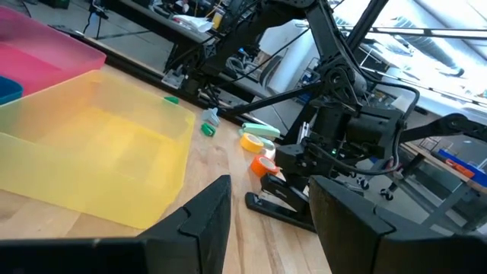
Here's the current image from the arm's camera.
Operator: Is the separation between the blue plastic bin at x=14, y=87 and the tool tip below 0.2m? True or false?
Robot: false
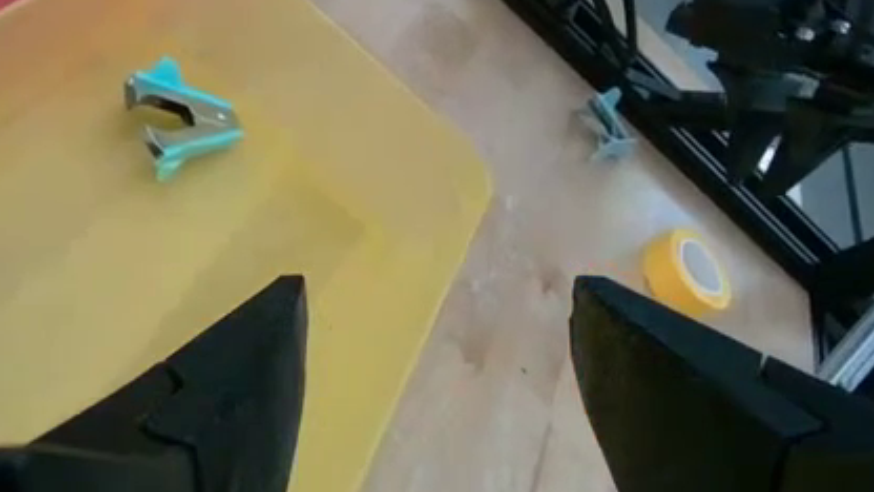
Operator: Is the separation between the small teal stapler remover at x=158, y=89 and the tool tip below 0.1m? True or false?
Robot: false
